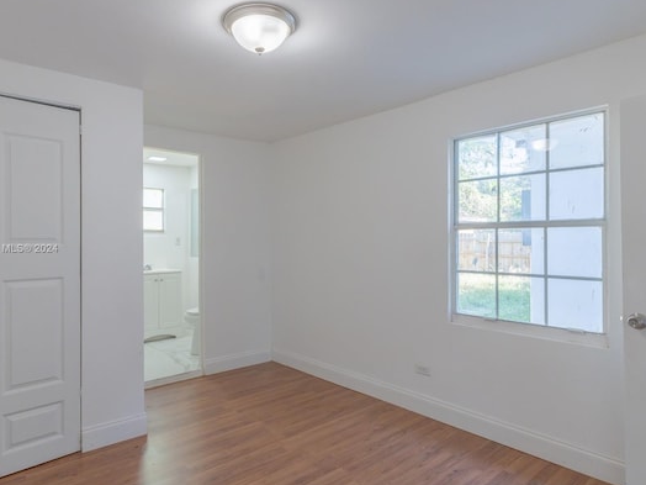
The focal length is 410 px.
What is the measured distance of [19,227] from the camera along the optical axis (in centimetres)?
240

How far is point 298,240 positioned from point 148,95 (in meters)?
2.09

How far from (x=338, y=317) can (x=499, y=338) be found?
1565 mm

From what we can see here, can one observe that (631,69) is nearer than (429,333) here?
Yes

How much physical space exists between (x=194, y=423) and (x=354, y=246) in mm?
2043

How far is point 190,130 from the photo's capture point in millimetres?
4094

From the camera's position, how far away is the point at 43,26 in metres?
2.01

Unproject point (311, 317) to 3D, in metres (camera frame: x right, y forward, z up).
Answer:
(-0.13, 4.34, -0.80)

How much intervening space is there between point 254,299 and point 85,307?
2.18 meters

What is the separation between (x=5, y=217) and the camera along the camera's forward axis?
92.8 inches

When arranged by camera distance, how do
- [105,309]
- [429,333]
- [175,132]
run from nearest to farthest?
[105,309], [429,333], [175,132]

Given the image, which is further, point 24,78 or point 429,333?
point 429,333

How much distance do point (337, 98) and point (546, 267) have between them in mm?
1919

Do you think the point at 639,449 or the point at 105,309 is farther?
the point at 105,309

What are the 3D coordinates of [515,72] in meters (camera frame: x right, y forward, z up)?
(1.27, 2.83, 1.12)

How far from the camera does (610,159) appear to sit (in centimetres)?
248

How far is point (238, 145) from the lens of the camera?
4.54 m

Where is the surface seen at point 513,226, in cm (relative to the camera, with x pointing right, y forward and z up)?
(131, 293, 11)

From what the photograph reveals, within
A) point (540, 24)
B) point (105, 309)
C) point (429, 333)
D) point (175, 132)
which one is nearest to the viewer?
point (540, 24)

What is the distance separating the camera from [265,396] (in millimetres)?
3602

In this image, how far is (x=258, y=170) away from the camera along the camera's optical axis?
15.5 feet

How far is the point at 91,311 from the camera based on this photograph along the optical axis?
2673 mm

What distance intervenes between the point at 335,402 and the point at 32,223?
105 inches
